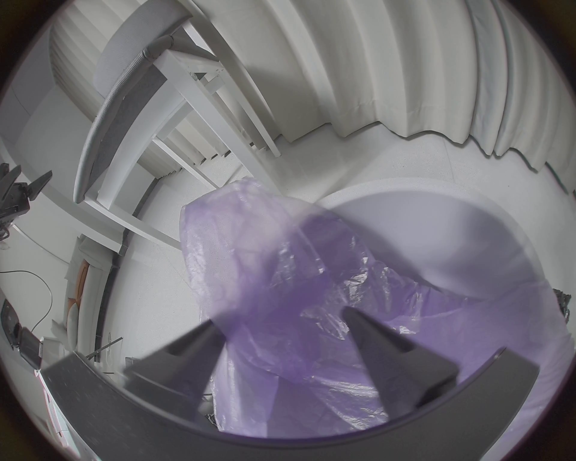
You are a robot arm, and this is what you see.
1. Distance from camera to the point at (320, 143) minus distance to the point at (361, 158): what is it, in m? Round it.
0.12
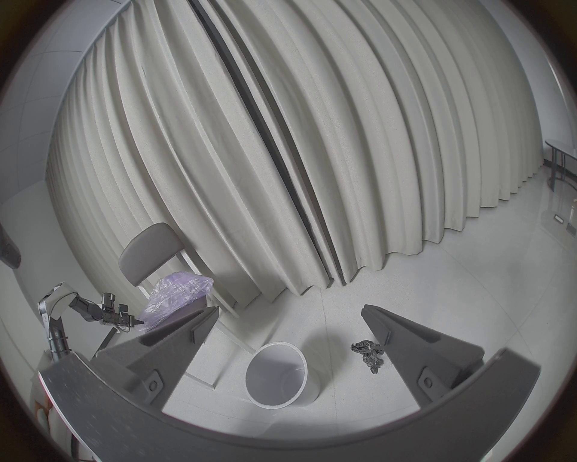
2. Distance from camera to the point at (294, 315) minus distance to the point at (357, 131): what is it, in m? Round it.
0.29
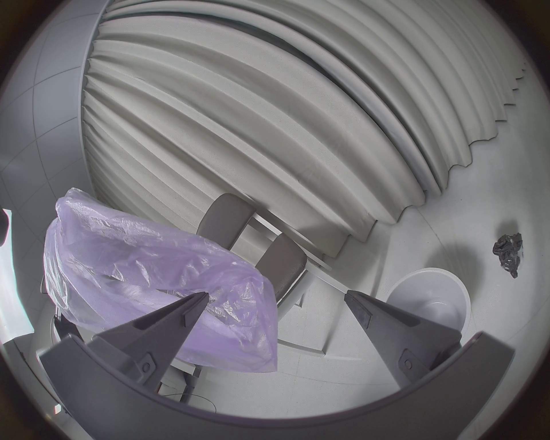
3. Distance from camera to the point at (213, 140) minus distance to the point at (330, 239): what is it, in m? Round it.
-0.19
